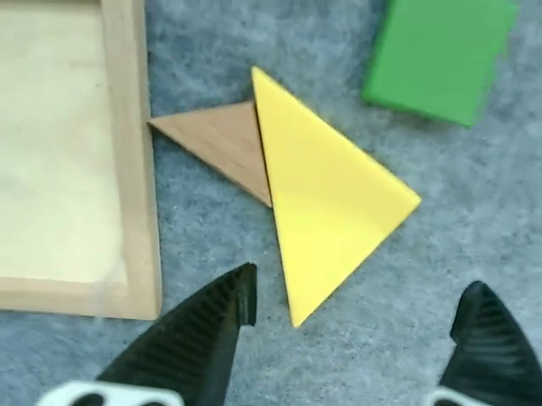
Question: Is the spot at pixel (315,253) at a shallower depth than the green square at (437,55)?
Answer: No

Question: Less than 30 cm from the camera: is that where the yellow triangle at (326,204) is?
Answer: Yes

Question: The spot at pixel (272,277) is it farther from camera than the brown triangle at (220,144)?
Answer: Yes

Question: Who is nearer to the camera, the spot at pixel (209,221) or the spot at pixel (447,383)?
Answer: The spot at pixel (447,383)

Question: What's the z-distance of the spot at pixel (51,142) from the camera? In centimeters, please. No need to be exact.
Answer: Approximately 13 cm

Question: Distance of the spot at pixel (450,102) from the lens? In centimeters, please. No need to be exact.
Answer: Approximately 11 cm

